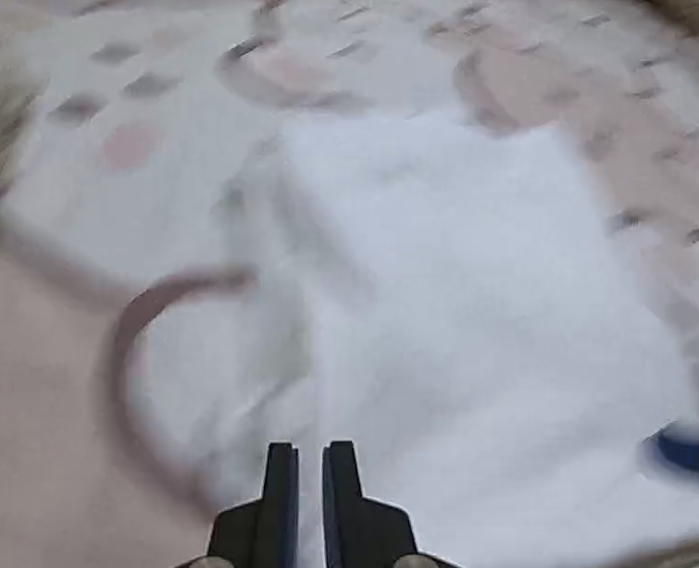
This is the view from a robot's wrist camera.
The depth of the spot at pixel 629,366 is 23.9 centimetres.
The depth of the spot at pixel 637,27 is 84.7 centimetres.
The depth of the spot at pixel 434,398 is 19.5 centimetres.
